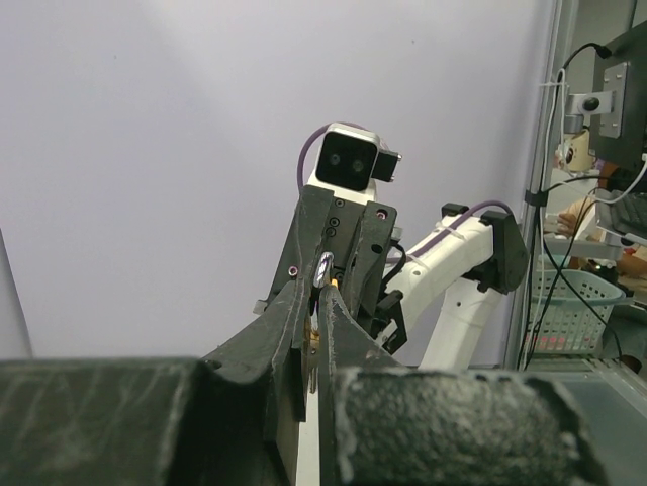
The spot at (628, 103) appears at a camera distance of 60.7 cm.
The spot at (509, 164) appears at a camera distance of 72.4 cm.
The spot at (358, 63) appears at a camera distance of 66.3 cm.
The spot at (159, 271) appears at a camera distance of 79.2 cm.
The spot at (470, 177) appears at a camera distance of 73.2 cm.
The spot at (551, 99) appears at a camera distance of 66.5 cm.
